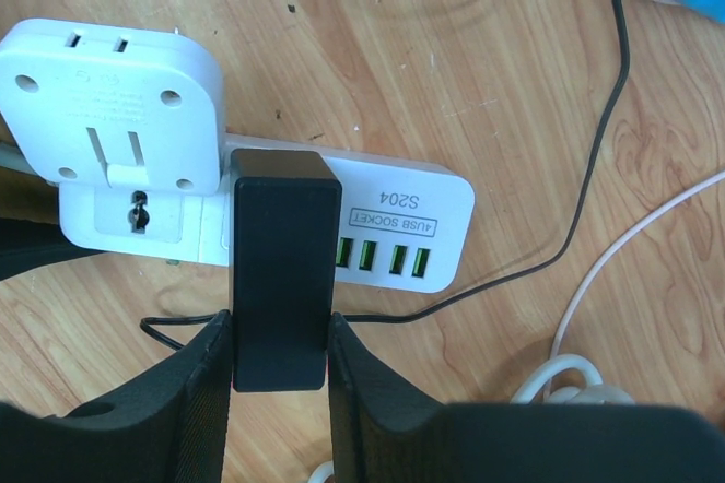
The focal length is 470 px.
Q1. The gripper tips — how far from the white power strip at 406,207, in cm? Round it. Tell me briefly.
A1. Roughly 7 cm.

